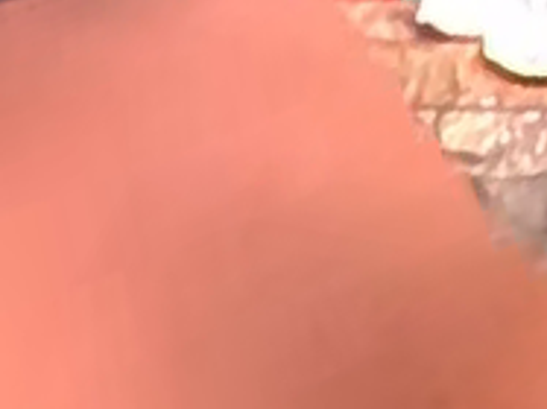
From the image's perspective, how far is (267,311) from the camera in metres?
0.163

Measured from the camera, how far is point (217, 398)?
0.161 meters

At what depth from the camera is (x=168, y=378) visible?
169mm

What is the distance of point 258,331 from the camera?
6.37 inches

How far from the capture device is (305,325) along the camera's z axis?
0.515 feet

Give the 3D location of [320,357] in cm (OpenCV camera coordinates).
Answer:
(0.4, 1.3, 15.2)

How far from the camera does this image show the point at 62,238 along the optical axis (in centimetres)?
19.2

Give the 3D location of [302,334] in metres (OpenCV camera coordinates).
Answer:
(0.003, 0.011, 0.156)

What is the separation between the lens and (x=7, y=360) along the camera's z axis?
191 mm

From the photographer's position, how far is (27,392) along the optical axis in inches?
7.28

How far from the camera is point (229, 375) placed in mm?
161
